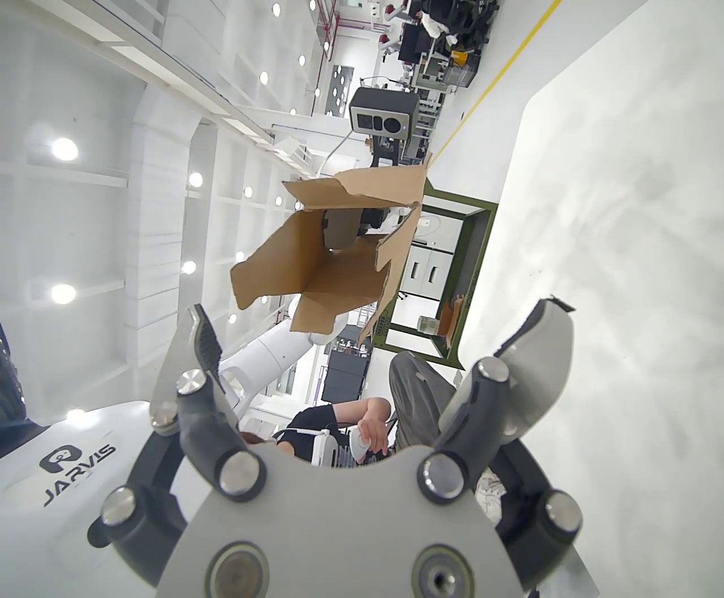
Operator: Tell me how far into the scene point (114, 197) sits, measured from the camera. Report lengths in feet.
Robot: 10.6
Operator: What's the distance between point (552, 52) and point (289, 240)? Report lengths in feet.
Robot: 7.1
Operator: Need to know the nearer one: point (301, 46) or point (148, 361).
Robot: point (148, 361)
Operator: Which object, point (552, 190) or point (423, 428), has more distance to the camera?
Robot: point (423, 428)
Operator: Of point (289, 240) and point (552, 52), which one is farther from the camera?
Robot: point (552, 52)
